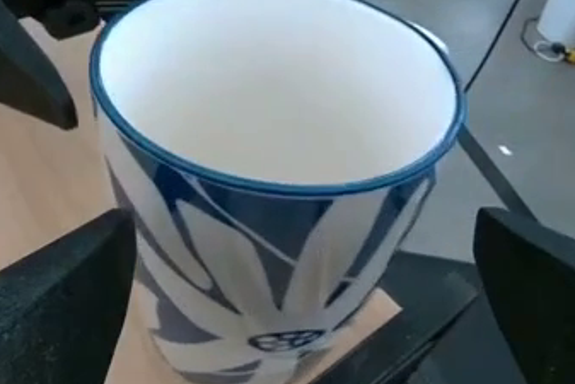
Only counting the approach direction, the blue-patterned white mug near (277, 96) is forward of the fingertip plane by 3 centimetres.
